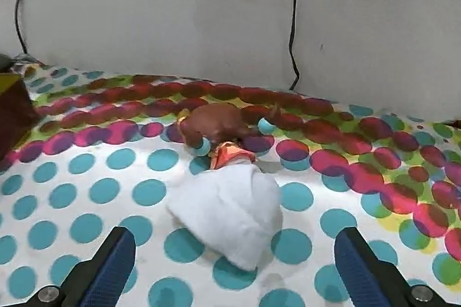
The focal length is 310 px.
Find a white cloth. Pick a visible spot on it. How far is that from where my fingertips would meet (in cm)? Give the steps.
Where the fingertips would meet: pixel (237, 233), depth ≈ 12.9 cm
White cloth: pixel (228, 206), depth ≈ 14.4 cm
Forward = object depth − fingertip depth = 14.4 − 12.9 = 1.5 cm
Right of the fingertips ≈ -0.4 cm
Down from the fingertips ≈ -1.0 cm
Straight-line distance = √(forward² + right² + down²) = √(1.5² + (-0.4)² + (-1.0)²) = 1.8 cm
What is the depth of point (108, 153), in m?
0.233
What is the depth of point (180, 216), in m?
0.153
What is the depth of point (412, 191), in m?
0.196
